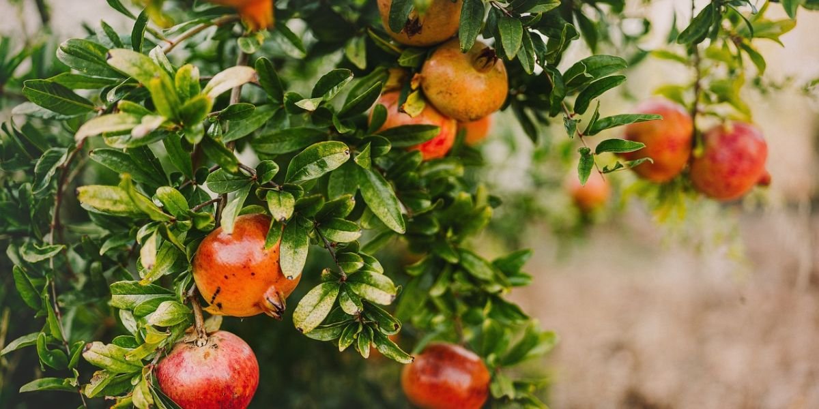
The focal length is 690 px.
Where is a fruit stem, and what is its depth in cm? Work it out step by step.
Location: (197, 317)
Edges: (192, 287), (202, 346)
Apparent span = √((202 - 192)² + (346 - 287)²) = 60 px
Physical span ≈ 4.7 cm
Distance = focal length × physical span / apparent span = 690 × 4.7 / 60 = 54.0 cm
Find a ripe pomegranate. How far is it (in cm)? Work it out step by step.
Location: (241, 270)
Edges: (220, 228), (274, 317)
Apparent span = √((274 - 220)² + (317 - 228)²) = 104 px
Physical span ≈ 8.1 cm
Distance = focal length × physical span / apparent span = 690 × 8.1 / 104 = 53.7 cm
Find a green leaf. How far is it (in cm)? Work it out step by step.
Location: (126, 165)
Edges: (91, 150), (166, 183)
Apparent span = √((166 - 91)² + (183 - 150)²) = 82 px
Physical span ≈ 6.4 cm
Distance = focal length × physical span / apparent span = 690 × 6.4 / 82 = 53.9 cm
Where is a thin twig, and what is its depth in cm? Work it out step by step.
Location: (577, 129)
Edges: (544, 71), (603, 178)
Apparent span = √((603 - 544)² + (178 - 71)²) = 122 px
Physical span ≈ 10.7 cm
Distance = focal length × physical span / apparent span = 690 × 10.7 / 122 = 60.5 cm
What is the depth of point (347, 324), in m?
0.56
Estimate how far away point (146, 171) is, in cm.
54.7
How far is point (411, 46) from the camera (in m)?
0.62
